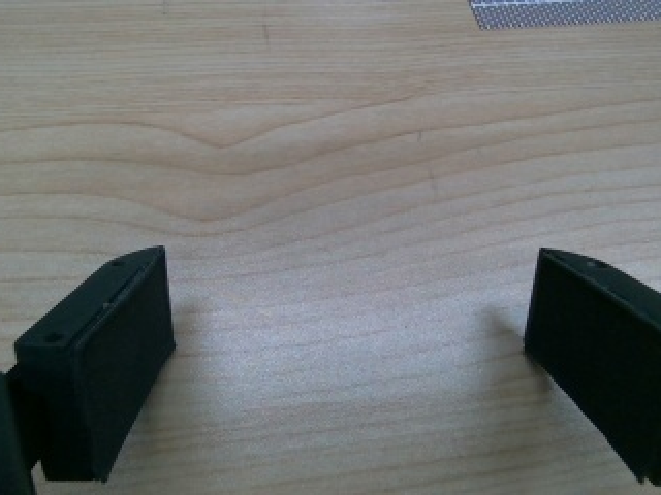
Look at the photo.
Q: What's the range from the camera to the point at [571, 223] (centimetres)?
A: That's 12.3 centimetres.
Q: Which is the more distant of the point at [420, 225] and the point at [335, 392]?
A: It would be the point at [420, 225].
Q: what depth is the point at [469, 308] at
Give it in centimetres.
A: 11.0 centimetres.
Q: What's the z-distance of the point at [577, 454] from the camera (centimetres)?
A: I'd estimate 9.6 centimetres.
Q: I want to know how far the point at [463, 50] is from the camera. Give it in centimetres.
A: Roughly 15.3 centimetres.
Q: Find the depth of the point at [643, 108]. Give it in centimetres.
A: I'd say 14.3 centimetres.
